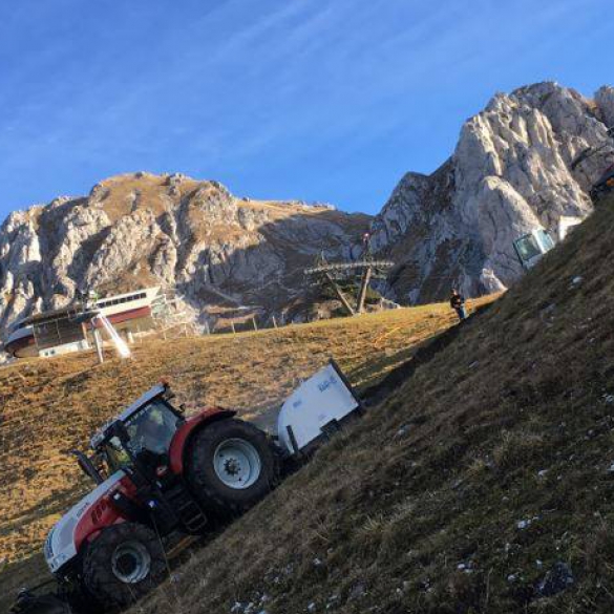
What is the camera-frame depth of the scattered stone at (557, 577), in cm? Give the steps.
Opposite edges: (537, 595), (570, 568)
Physical size across the view ~ 25.3 cm
Size in the image = sqrt((570 - 537)**2 + (595 - 568)**2) = 43 px
Focal length ~ 620 px
Depth = focal length * physical size / size in the image = 620 * 25.3 / 43 = 364.8 cm
